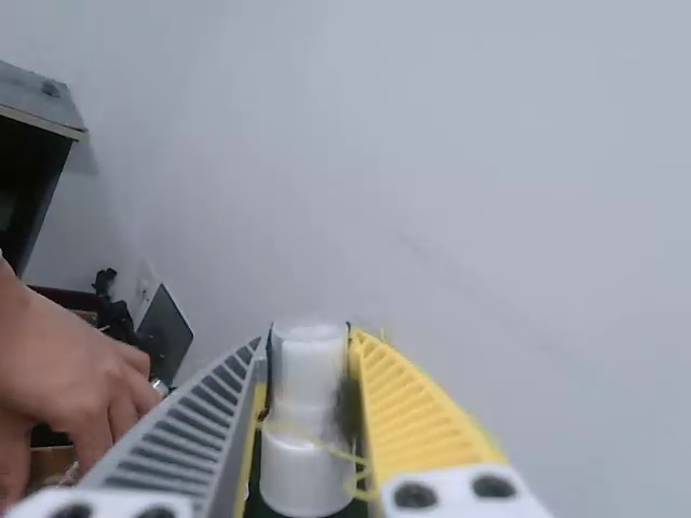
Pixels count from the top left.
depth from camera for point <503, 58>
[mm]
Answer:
384
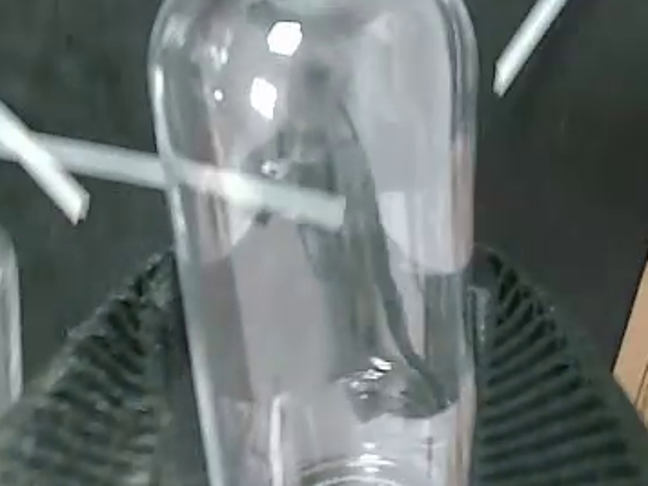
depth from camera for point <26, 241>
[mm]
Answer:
205
